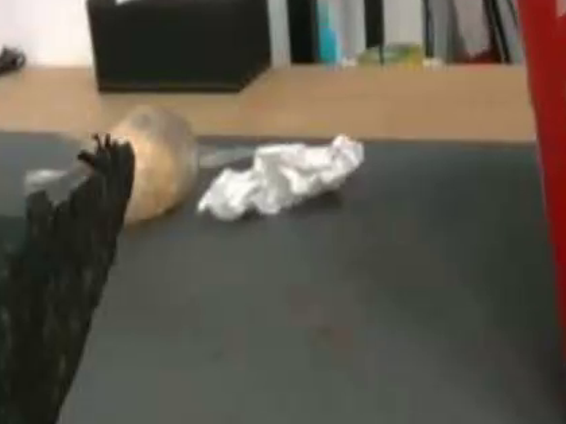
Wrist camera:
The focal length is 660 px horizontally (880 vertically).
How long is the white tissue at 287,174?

13.8 centimeters

